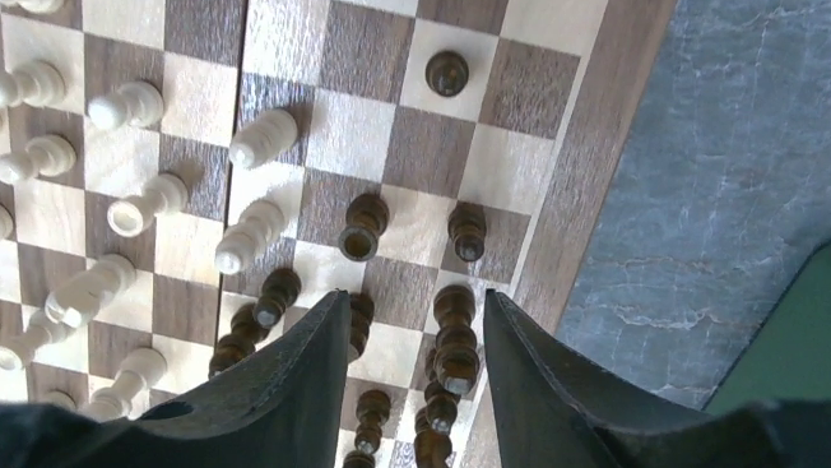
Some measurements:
### What is the separation between the fingertips and the board @ <340, 12> in m? Leave out the unit.
0.108

